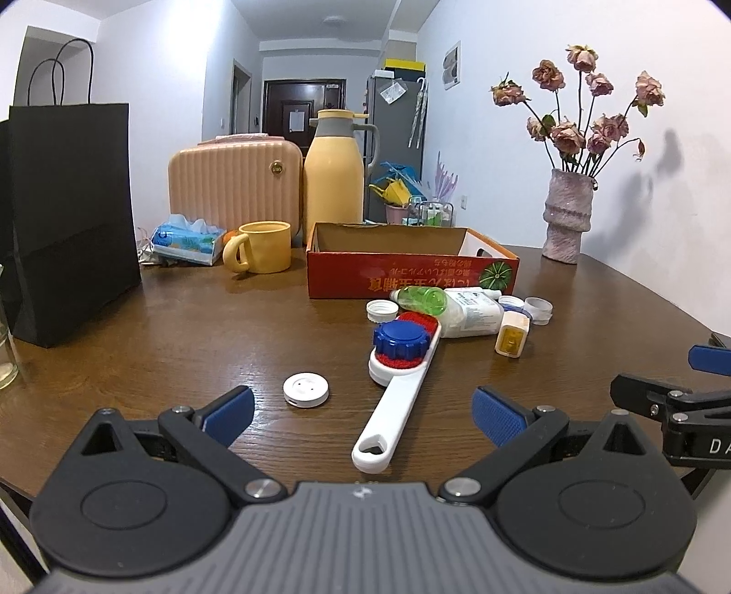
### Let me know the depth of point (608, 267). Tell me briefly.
The camera is 794 millimetres from point (608, 267).

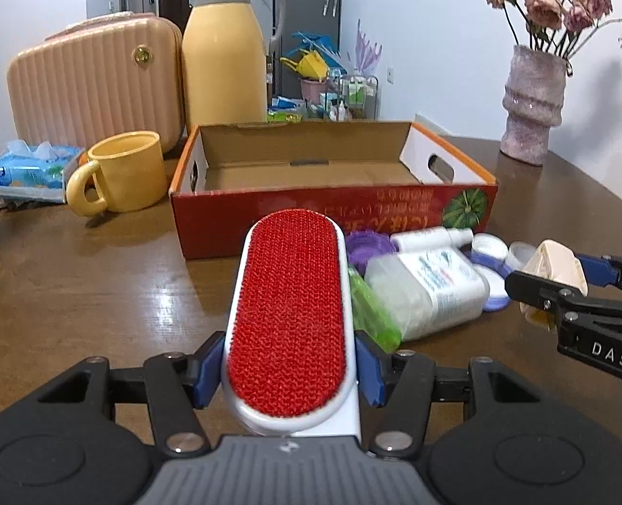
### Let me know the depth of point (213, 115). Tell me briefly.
The camera is 510 millimetres from point (213, 115).

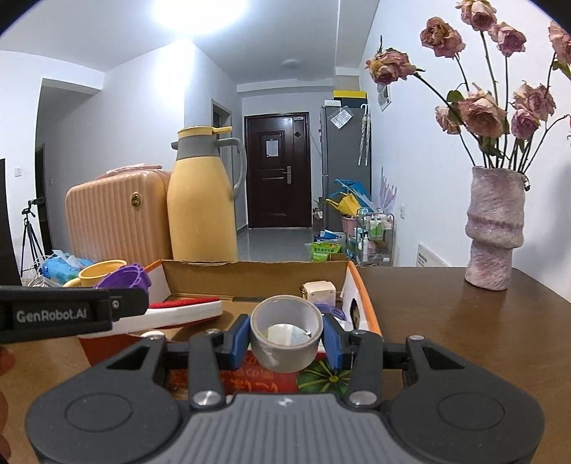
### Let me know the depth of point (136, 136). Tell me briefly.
The camera is 2467 millimetres from point (136, 136).

